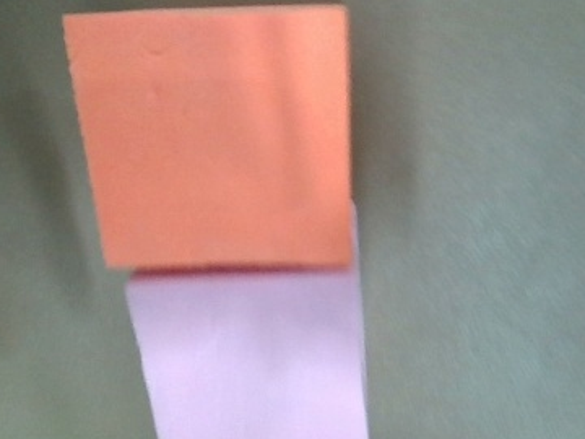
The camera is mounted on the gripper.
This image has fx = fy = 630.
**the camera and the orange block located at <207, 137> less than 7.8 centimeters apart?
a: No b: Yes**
a

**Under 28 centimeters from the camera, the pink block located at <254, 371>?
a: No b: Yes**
b

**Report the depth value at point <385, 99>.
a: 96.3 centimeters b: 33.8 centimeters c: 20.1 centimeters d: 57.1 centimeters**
c

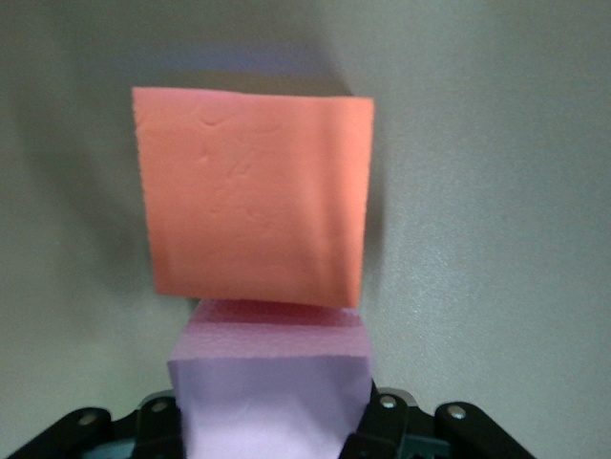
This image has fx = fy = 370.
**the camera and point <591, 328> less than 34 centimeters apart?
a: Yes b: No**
a

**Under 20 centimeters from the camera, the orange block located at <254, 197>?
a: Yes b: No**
a

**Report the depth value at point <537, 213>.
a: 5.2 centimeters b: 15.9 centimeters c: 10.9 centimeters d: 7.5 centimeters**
b

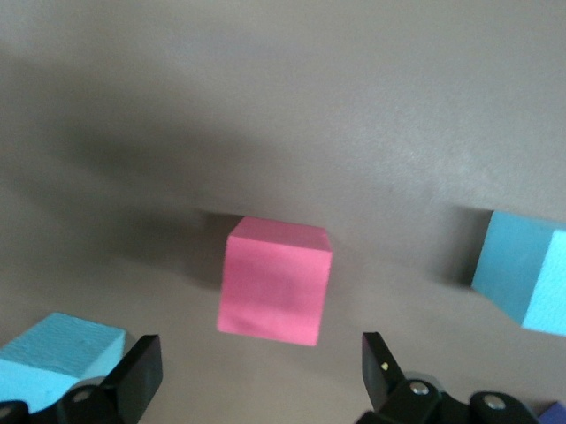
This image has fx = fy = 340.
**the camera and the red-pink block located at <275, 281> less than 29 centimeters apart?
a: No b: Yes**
b

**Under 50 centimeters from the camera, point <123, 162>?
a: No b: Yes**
b

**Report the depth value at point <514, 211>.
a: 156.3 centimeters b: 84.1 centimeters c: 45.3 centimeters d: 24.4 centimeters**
d

